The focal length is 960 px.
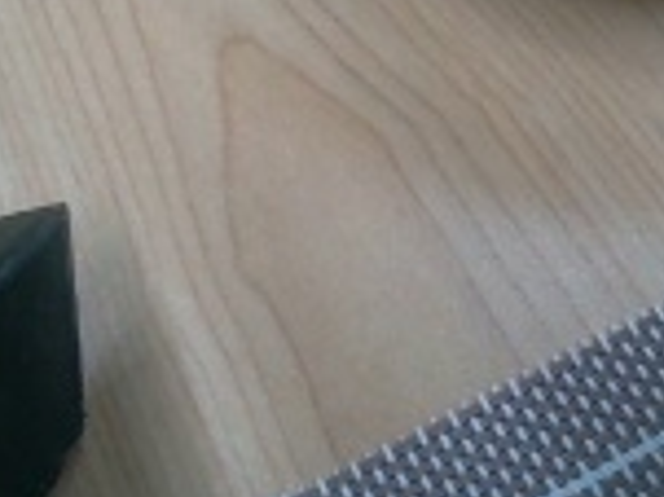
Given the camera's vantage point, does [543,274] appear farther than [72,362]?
Yes

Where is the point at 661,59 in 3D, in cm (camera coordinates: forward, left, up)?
(12.1, -4.2, 2.4)

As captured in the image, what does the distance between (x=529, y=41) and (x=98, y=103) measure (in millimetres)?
55

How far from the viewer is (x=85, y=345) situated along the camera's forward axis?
105mm

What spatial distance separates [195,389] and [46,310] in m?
0.025

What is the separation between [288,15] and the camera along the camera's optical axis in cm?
12.5

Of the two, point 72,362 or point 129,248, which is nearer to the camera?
point 72,362

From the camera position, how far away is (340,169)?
115 mm

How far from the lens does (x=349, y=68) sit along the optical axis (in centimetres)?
12.1

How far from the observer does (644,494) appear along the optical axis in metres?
0.097

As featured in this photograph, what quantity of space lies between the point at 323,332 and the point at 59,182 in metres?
0.037

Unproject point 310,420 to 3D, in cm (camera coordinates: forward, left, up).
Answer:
(10.1, 0.2, -1.8)

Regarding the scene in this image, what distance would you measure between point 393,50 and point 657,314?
0.153 feet

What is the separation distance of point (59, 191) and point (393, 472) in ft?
0.168

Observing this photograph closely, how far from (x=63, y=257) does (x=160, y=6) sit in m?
0.051

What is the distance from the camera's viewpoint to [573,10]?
0.125 meters

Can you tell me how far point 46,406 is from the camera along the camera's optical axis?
0.270 ft

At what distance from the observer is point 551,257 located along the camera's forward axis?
4.29 inches

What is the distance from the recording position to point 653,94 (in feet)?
0.390

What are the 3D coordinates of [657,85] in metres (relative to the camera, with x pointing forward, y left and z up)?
(0.119, -0.041, 0.021)
